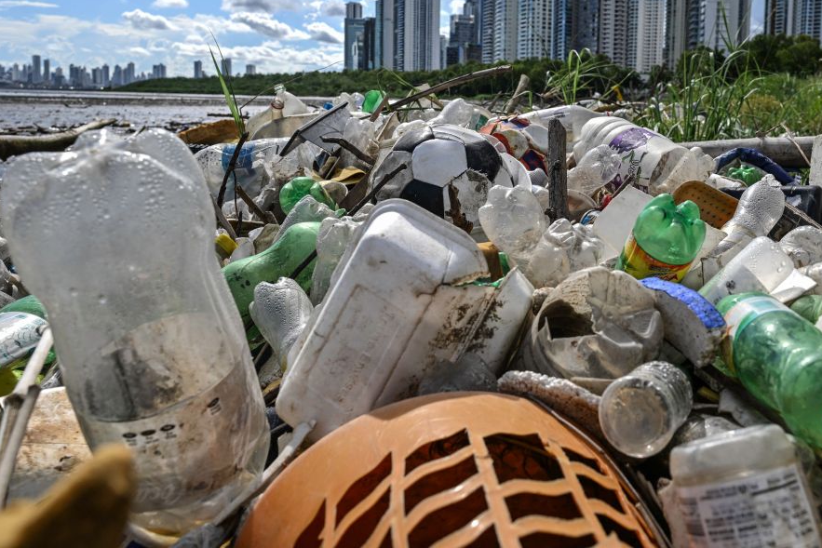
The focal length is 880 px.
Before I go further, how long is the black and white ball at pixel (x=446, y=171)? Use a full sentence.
A ruler laid along the black and white ball at pixel (x=446, y=171) would read about 22.3 centimeters.
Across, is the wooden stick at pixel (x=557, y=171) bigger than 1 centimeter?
Yes
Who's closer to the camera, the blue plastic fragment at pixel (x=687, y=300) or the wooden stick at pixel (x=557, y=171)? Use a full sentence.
Of the blue plastic fragment at pixel (x=687, y=300) and the wooden stick at pixel (x=557, y=171), nearest the camera position is the blue plastic fragment.
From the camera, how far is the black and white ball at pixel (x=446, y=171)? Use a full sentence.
The z-distance from the camera to the black and white ball at pixel (x=446, y=171) is 127.3 centimeters.
